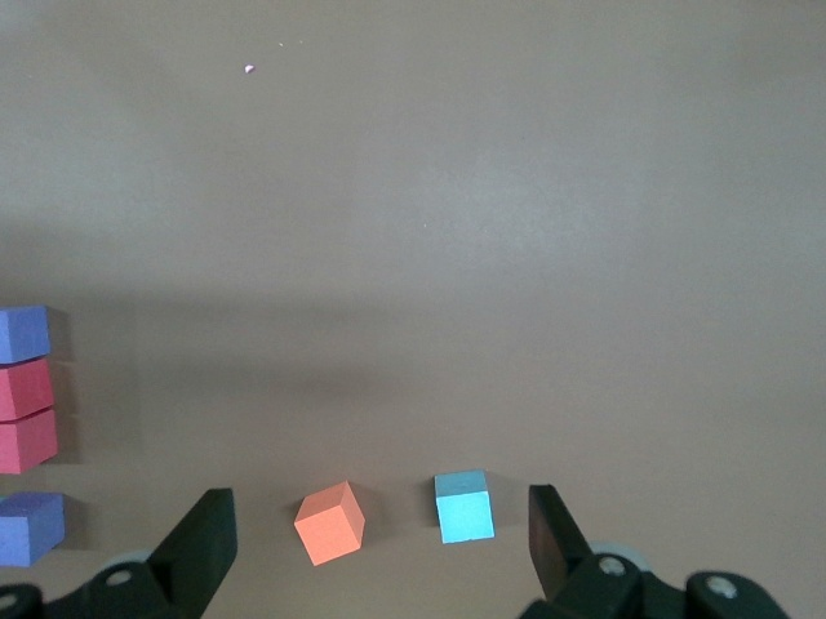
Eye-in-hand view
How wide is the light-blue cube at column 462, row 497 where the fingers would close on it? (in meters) 0.061 meters
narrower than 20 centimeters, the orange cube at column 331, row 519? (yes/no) yes
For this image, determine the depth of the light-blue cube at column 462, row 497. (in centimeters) 57.4 centimeters
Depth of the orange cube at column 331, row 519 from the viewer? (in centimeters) 57.3 centimeters
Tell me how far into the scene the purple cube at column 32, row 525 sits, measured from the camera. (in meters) 0.588 meters
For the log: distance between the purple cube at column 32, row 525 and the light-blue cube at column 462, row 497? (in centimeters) 51.0 centimeters
